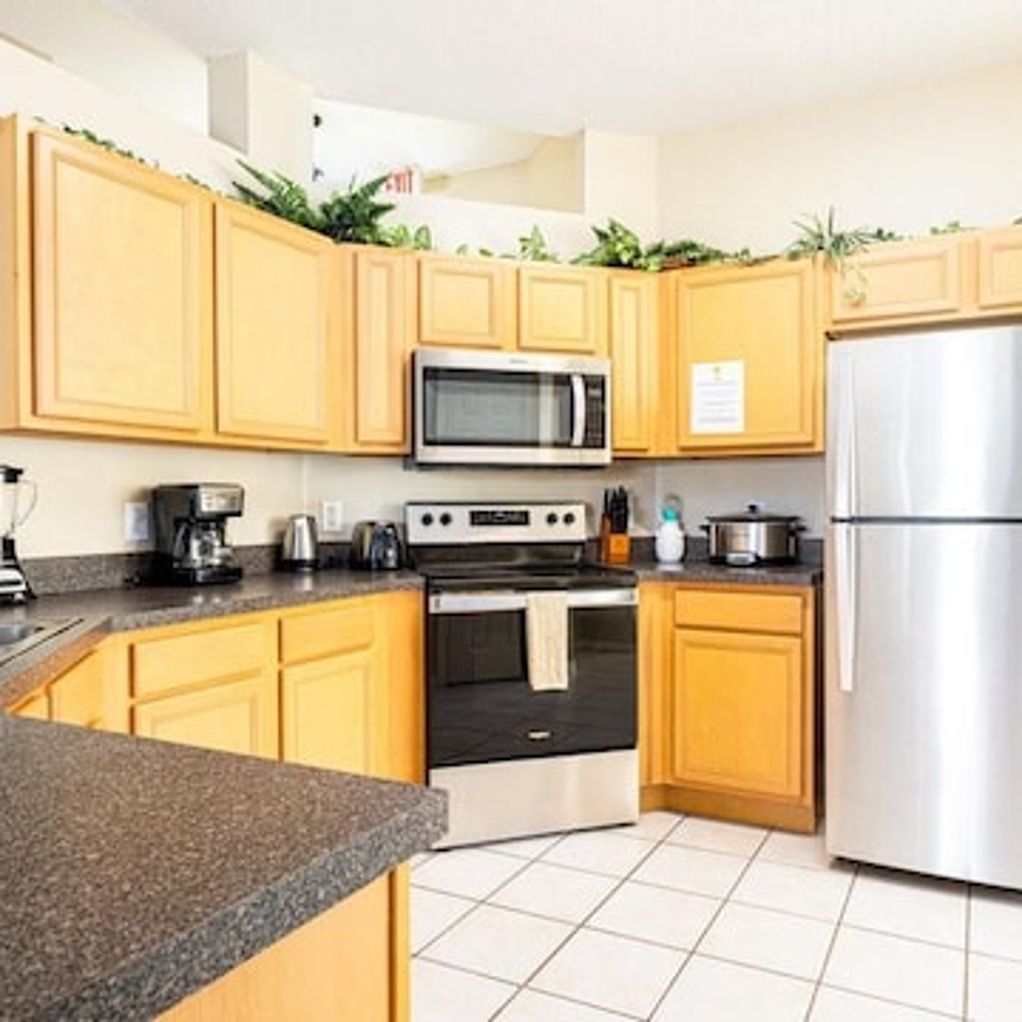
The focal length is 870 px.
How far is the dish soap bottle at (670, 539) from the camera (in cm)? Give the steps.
Endpoints: (670, 507), (670, 566)
True size ≈ 23.6 cm
Size in pixels = 566 - 507 = 59 px
Distance from the camera = focal length * true size / size in pixels = 870 * 23.6 / 59 = 348.0 cm
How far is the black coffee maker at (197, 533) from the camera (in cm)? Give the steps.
Endpoints: (197, 483), (197, 585)
True size ≈ 31.4 cm
Size in pixels = 585 - 483 = 102 px
Distance from the camera = focal length * true size / size in pixels = 870 * 31.4 / 102 = 267.8 cm
